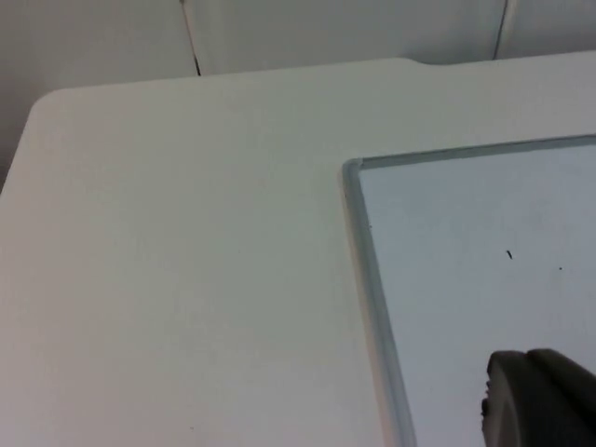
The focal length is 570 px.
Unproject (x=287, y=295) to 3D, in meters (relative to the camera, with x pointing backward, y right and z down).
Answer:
(-0.515, -0.013, 0.056)

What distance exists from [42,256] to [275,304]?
237 millimetres

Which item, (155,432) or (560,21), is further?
(560,21)

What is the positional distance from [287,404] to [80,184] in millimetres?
347

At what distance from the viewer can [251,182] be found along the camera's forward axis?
619 millimetres

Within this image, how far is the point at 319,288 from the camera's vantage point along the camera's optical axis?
20.43 inches

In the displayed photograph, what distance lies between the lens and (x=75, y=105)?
729 millimetres

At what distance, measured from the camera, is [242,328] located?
49.5cm

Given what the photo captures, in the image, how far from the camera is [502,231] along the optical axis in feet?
1.802

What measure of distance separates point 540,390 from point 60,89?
2.554 ft

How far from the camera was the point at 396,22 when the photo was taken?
2.441 ft

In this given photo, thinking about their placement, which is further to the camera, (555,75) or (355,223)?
(555,75)

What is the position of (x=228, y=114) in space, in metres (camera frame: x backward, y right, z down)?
(-0.703, -0.090, -0.147)

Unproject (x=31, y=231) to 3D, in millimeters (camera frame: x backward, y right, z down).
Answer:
(-584, -274, -2)

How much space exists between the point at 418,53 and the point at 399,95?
0.351 feet

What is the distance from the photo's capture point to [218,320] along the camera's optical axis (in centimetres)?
50.1

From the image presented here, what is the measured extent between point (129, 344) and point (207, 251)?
114 millimetres

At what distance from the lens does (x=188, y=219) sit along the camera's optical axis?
0.586m

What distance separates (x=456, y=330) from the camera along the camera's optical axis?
0.480 m

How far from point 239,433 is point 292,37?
51.1cm

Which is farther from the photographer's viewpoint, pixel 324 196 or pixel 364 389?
pixel 324 196

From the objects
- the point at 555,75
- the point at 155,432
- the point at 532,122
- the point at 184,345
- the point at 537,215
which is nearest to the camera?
the point at 155,432

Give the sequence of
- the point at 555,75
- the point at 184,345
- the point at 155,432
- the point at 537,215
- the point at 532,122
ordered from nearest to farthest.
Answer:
the point at 155,432, the point at 184,345, the point at 537,215, the point at 532,122, the point at 555,75
